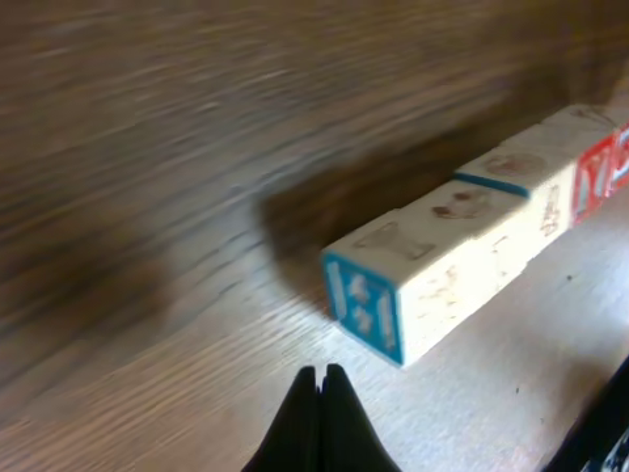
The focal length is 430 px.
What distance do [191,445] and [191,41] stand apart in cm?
10.2

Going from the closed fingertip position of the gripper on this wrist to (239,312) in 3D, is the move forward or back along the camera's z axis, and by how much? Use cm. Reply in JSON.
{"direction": "forward", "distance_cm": 1.9}

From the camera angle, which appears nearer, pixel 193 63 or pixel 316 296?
pixel 193 63

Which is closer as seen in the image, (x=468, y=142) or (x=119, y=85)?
(x=119, y=85)

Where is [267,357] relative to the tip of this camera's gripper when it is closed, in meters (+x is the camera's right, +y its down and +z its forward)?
(-0.015, 0.002, 0.030)

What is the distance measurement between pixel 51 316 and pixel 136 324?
17mm

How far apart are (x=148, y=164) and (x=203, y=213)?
17 millimetres

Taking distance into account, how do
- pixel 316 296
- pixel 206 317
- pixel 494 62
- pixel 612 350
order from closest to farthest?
1. pixel 206 317
2. pixel 316 296
3. pixel 494 62
4. pixel 612 350

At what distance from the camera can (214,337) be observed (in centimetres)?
11.2

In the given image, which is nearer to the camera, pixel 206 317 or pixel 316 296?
pixel 206 317

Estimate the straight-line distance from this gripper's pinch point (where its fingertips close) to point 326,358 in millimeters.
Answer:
47

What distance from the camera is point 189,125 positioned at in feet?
0.302

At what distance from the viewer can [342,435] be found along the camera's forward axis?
0.065 m

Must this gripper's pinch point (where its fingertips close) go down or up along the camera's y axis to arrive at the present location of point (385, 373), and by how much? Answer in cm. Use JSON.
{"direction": "down", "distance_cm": 2.0}

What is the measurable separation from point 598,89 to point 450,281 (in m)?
0.163

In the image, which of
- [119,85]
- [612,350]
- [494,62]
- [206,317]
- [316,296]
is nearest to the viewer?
[119,85]

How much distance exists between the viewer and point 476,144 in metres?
0.157

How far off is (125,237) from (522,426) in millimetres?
298

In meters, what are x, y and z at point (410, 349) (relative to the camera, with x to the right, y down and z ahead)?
(0.026, 0.030, 0.113)

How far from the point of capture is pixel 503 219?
125 millimetres

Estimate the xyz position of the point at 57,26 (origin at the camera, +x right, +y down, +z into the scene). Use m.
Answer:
(-0.044, -0.036, 0.074)

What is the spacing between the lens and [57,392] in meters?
0.091

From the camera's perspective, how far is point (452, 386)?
20.4 centimetres

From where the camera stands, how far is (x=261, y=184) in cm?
10.7

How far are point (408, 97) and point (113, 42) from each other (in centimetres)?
8.3

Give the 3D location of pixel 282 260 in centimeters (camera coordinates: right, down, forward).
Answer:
(-0.9, 0.7, 11.8)

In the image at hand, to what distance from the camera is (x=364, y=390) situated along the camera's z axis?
6.30 inches
